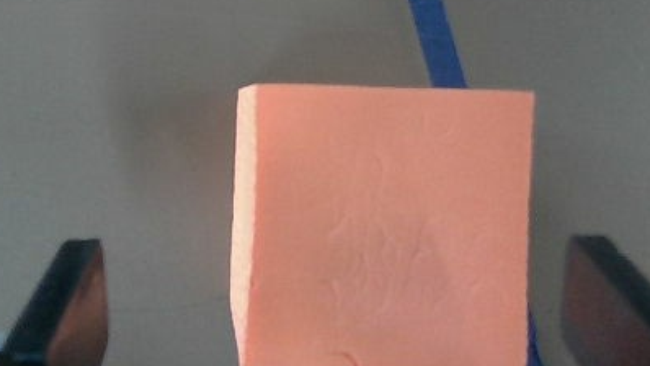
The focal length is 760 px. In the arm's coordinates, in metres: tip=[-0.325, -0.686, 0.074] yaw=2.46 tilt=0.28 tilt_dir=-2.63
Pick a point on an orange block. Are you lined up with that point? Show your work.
Orange block: pixel (382, 237)
Going straight down, the gripper lands at: (332, 262)
Gap right in the picture ≈ 0.011 m
Gap up in the picture ≈ 0.005 m
Picture right, in the arm's axes = (cos(yaw), sin(yaw)) = (cos(2.46), sin(2.46)) = (-0.777, 0.630)
Picture up, in the arm's axes = (-sin(yaw), cos(yaw)) = (-0.630, -0.777)
Move = gap right × picture right + gap up × picture up = 0.011 × (-0.777, 0.630) + 0.005 × (-0.630, -0.777) = (-0.012, 0.003) m
Target = tip + move = (-0.325, -0.686) + (-0.012, 0.003) = (-0.337, -0.683) m
Length of the move = √((-0.012)² + 0.003²) = 0.012 m
Lined up (within 0.02 m)? 0.012 < 0.02, so yes
